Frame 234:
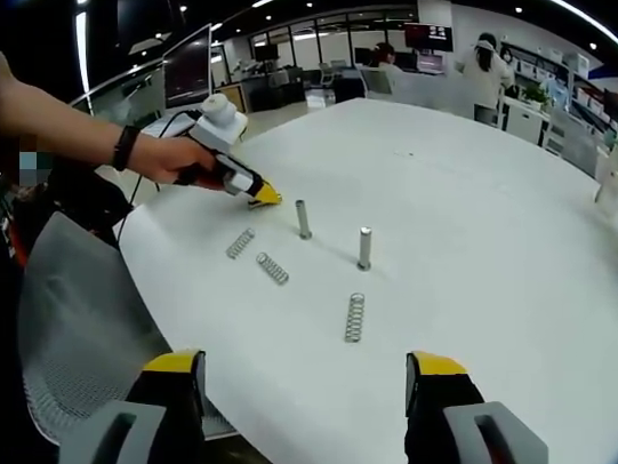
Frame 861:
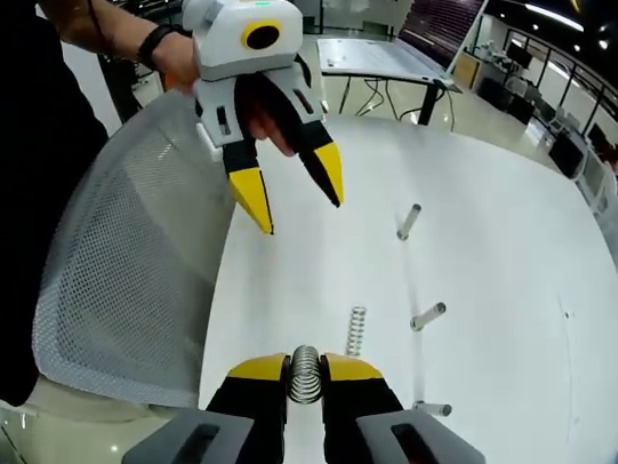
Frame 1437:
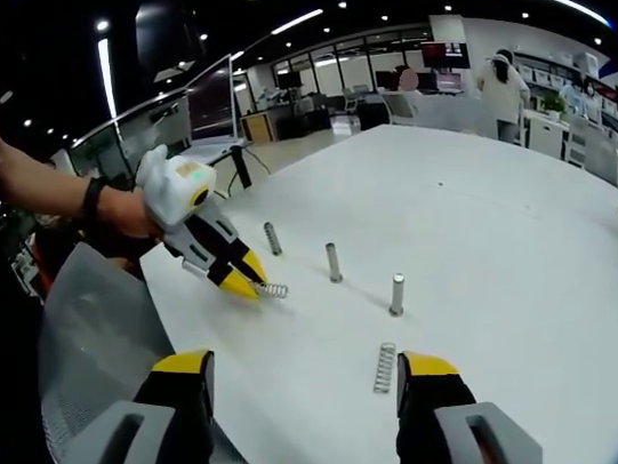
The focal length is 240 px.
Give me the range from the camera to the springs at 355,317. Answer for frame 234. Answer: 23.6 centimeters
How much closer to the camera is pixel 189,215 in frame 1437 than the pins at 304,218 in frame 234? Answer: 6.6 centimeters
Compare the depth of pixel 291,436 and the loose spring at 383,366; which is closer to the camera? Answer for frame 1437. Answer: pixel 291,436
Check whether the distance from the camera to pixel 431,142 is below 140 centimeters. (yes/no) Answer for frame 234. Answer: yes
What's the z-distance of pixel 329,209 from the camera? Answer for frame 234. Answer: 38.2 centimeters
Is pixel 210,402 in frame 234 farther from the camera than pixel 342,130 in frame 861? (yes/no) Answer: no
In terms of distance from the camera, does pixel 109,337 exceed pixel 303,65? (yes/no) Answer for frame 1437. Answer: no
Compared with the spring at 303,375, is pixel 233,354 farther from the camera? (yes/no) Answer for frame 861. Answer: yes
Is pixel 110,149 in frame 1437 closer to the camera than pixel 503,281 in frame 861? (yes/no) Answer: no
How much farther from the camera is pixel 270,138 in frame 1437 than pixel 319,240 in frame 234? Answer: 456.4 centimeters
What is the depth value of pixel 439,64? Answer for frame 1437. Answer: 227.1 centimeters
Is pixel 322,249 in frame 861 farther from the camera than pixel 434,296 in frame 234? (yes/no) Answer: yes
